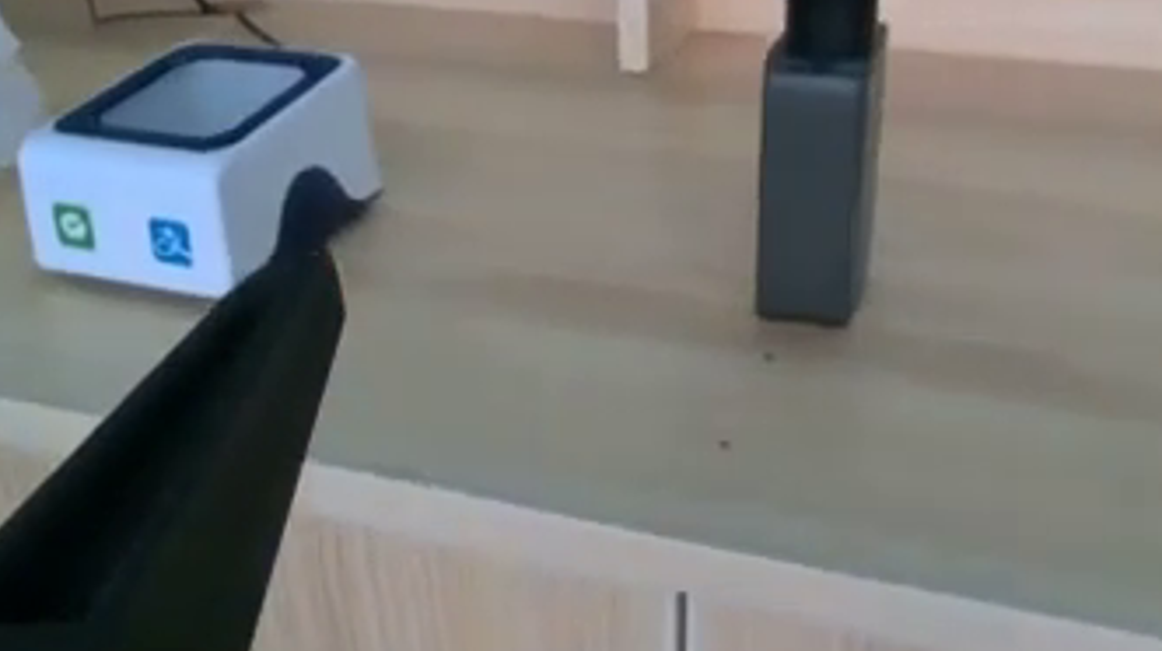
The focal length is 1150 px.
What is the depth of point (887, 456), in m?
0.345
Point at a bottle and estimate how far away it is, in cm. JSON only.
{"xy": [817, 152], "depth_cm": 37.4}
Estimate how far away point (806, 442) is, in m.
0.350
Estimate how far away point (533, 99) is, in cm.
62.4
